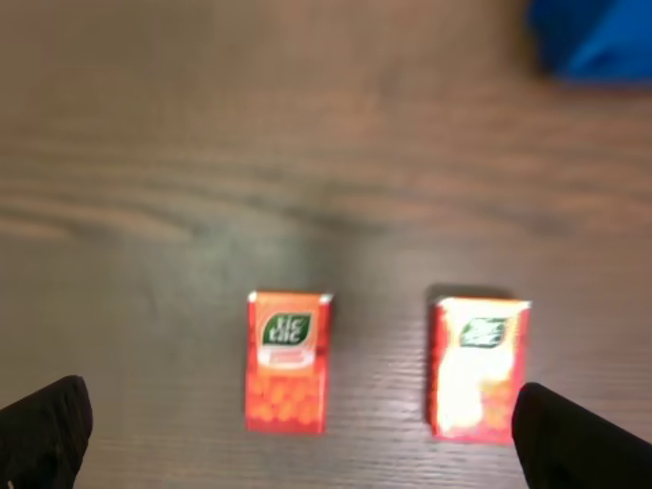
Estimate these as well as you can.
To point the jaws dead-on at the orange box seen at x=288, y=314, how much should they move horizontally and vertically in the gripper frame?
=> left by 0.008 m, down by 0.039 m
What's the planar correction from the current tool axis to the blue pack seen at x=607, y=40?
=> right by 0.117 m, up by 0.070 m
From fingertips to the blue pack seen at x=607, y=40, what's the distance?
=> 0.189 m
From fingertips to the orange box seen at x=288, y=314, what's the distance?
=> 0.097 m
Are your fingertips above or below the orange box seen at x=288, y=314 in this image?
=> below
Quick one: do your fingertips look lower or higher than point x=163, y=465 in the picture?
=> higher
